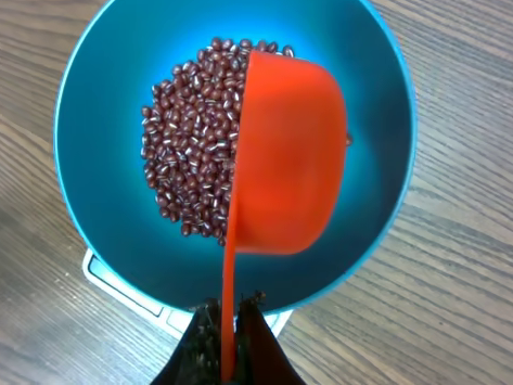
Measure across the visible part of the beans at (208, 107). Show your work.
Physical size ≈ 11.4 cm
Endpoints: (167, 218), (233, 40)
Size in the image = √((233 − 167)² + (218 − 40)²) = 190 px
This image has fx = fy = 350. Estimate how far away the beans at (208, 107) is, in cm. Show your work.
Distance = focal length × physical size / size in the image = 350 × 11.4 / 190 = 21.0 cm
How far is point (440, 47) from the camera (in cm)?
23.1
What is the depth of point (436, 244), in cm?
23.4
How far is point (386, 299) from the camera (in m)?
0.242
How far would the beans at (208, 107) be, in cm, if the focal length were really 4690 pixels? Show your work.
Distance = focal length × physical size / size in the image = 4690 × 11.4 / 190 = 281.4 cm
